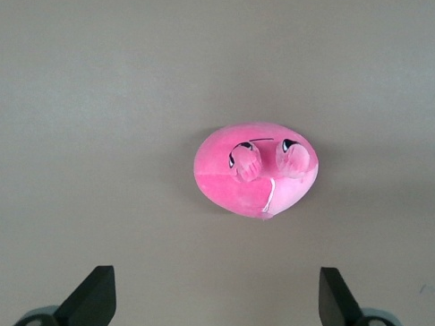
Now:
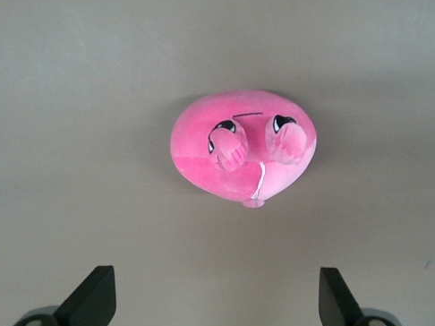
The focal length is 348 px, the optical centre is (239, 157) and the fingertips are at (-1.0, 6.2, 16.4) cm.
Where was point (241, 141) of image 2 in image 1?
[256, 157]
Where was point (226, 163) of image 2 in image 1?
[245, 173]
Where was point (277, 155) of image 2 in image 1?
[286, 170]
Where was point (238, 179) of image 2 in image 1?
[252, 193]
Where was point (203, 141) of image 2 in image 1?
[224, 160]
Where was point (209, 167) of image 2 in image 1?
[228, 183]
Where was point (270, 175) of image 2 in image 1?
[279, 190]
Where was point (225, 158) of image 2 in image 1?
[243, 169]
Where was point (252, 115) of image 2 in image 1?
[265, 140]
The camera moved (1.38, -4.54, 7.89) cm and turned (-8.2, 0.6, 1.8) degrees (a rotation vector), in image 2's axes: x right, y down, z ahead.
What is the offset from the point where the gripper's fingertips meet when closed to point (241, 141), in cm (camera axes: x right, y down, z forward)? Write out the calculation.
Match in image 1: (256, 157)
Lens distortion: small
With the camera's turn undone = (256, 157) rotated by (8.2, -0.6, -1.8) degrees = (252, 106)
Shift in y = 106 - 141 = -35 px
Pixels from centre = 106 - 157 = -51 px
Depth = (focal length × move down - pixels from centre × move ahead) / shift = (348 × (-4.54) - (-51) × 7.89) / (-35) = (-1579.92 - (-402.39)) / (-35) = -1177.53 / (-35) = 33.6 cm
Right of the camera = (x - centre x) × depth / focal length = (241 - 239) × 33.6 / 348 = 0.2 cm
Down from the camera = (y - centre y) × depth / focal length = (141 - 157) × 33.6 / 348 = -1.5 cm
Offset = (right, down, depth) - fingertips = (0.2, -1.5, 33.6) - (-1.0, 6.2, 16.4) = (1.2, -7.7, 17.2) cm
If I closed now, would that point be between the fingertips? no
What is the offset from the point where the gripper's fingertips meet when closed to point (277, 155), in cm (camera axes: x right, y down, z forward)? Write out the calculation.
Match in image 1: (286, 170)
Lens distortion: small
With the camera's turn undone = (286, 170) rotated by (8.2, -0.6, -1.8) degrees = (282, 119)
Shift in y = 119 - 155 = -36 px
Pixels from centre = 119 - 157 = -38 px
Depth = (focal length × move down - pixels from centre × move ahead) / shift = (348 × (-4.54) - (-38) × 7.89) / (-36) = (-1579.92 - (-299.82)) / (-36) = -1280.1 / (-36) = 35.6 cm
Right of the camera = (x - centre x) × depth / focal length = (277 - 239) × 35.6 / 348 = 3.9 cm
Down from the camera = (y - centre y) × depth / focal length = (155 - 157) × 35.6 / 348 = -0.2 cm
Offset = (right, down, depth) - fingertips = (3.9, -0.2, 35.6) - (-1.0, 6.2, 16.4) = (4.9, -6.4, 19.2) cm
If I closed now, would that point be between the fingertips? no
